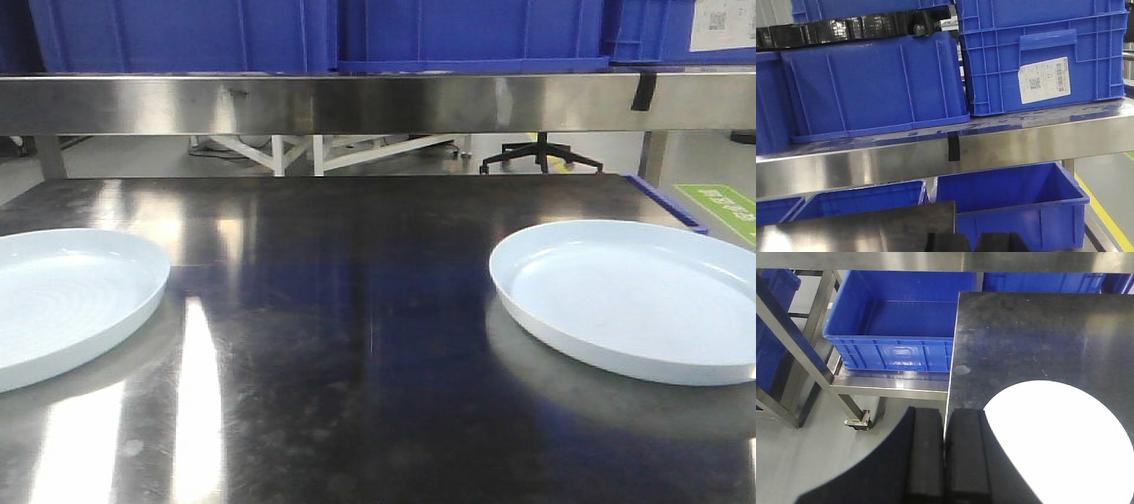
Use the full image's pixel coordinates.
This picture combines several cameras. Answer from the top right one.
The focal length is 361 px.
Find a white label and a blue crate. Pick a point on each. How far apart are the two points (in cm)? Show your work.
White label: at (1043, 77), depth ≈ 70.7 cm
Blue crate: at (992, 72), depth ≈ 69.7 cm
Offset in the image plane ≈ 9.9 cm
Depth offset = 70.7 − 69.7 = 1.0 cm
Straight-line distance = √(offset in the image plane² + depth offset²) = √(9.9² + 1.0²) = 10.0 cm
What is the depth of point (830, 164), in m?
0.55
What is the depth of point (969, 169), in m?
0.56
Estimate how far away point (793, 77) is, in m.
0.67
